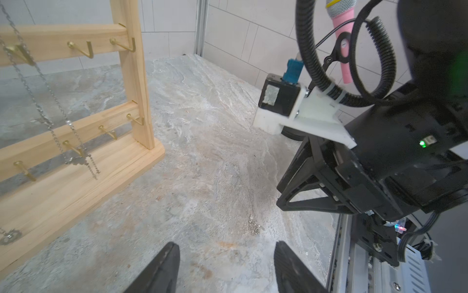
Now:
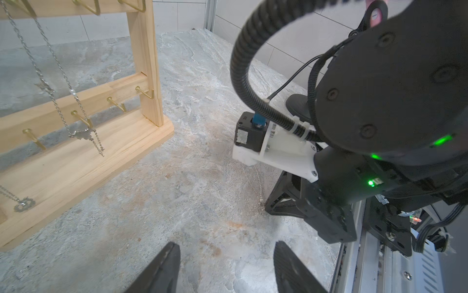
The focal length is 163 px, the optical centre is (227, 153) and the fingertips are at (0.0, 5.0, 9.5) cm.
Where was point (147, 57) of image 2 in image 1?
[137, 87]
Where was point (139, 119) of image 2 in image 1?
[131, 142]
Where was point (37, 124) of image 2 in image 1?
[28, 156]
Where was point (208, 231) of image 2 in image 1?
[199, 253]
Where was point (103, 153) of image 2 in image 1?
[97, 177]
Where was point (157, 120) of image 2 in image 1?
[148, 144]
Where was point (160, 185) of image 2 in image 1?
[150, 208]
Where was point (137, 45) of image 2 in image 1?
[128, 77]
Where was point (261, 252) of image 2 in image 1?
[253, 272]
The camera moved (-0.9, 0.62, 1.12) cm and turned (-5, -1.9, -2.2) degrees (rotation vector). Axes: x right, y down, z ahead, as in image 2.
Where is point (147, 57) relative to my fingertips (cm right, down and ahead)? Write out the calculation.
Match in image 1: (137, 87)
Lens distortion: small, but non-square pixels can throw off triangulation
Estimated depth ~ 21.4 cm
Right of the camera ~ -10.5 cm
Down from the camera ~ -11.8 cm
Offset = (right, down, depth) - fingertips = (-10.5, -11.8, 21.4) - (0.0, 5.0, 9.5) = (-10.5, -16.8, 11.9) cm
Between the fingers? no
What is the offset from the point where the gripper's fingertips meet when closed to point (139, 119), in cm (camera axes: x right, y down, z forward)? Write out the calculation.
Match in image 1: (131, 142)
Lens distortion: small
With the camera's turn undone = (131, 142) rotated by (5, 1.9, 2.2) degrees = (138, 124)
Shift in y = 124 - 119 = 5 px, too small to triangulate
Estimated depth ~ 28.8 cm
Right of the camera ~ -15.4 cm
Down from the camera ~ -5.7 cm
Offset = (right, down, depth) - fingertips = (-15.4, -5.7, 28.8) - (0.0, 5.0, 9.5) = (-15.4, -10.7, 19.3) cm
Between the fingers? no
